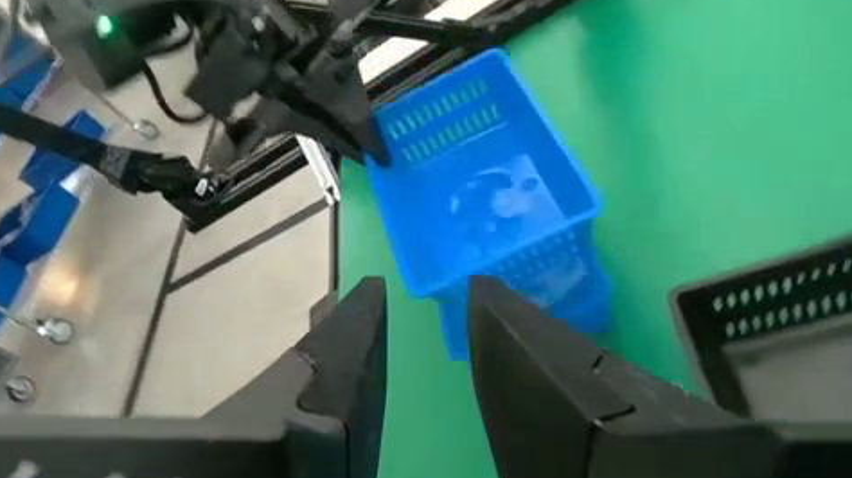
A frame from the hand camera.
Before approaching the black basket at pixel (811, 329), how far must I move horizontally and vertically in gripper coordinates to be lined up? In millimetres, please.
The gripper should go 232 millimetres to the right and 123 millimetres down.

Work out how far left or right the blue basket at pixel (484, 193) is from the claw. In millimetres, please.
It comes to 68 millimetres to the right.

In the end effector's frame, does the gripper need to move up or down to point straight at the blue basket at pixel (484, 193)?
In the end effector's frame, the vertical direction toward the blue basket at pixel (484, 193) is down.

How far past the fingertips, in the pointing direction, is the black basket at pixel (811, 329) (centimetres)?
17.9 centimetres more.

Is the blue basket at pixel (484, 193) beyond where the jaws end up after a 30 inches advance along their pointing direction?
no

